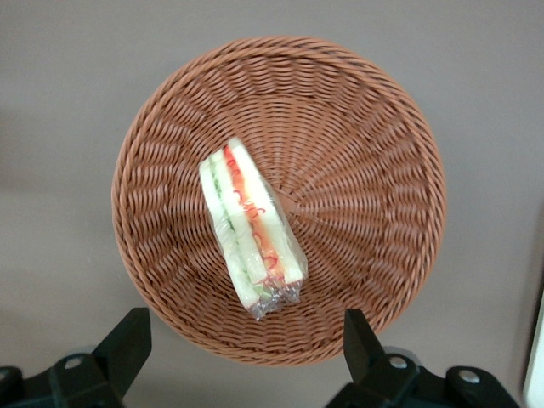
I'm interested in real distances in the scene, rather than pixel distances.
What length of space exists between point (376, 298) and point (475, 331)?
143 millimetres

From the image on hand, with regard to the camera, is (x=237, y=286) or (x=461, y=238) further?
(x=461, y=238)

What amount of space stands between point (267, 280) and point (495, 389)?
0.488ft

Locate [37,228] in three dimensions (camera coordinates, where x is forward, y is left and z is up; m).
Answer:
(0.343, 0.248, -0.021)

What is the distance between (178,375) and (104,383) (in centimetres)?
31.5

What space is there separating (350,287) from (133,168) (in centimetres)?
23.7

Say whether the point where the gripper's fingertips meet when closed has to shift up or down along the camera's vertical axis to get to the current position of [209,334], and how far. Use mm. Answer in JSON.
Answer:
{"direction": "down", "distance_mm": 67}

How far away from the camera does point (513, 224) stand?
0.346 metres

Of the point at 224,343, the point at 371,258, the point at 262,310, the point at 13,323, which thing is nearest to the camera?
the point at 262,310

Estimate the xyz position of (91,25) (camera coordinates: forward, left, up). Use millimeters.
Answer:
(317, 177, 176)

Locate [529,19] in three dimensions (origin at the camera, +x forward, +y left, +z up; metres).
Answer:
(0.319, -0.246, 0.183)

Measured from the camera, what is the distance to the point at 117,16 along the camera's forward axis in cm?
31.6

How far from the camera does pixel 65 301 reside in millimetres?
354

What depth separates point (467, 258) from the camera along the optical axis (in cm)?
35.1

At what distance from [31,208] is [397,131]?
14.59 inches

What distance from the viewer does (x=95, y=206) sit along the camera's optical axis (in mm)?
340

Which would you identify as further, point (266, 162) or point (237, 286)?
point (266, 162)

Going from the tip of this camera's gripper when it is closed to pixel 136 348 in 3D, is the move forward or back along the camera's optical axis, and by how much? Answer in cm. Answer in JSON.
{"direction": "back", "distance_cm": 3.0}

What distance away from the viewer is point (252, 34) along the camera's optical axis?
0.319 meters

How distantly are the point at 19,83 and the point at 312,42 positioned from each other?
0.287 meters

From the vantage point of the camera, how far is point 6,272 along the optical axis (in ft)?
1.145

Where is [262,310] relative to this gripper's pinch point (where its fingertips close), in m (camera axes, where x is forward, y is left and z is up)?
(0.058, -0.004, -0.016)

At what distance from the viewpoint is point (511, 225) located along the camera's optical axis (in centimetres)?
34.6

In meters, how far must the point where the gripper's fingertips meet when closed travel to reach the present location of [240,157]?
0.155

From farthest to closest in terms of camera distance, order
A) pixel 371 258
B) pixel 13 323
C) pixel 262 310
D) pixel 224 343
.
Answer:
pixel 13 323 → pixel 371 258 → pixel 224 343 → pixel 262 310

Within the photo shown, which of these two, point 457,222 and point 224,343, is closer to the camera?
point 224,343

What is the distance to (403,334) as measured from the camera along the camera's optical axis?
0.362 metres
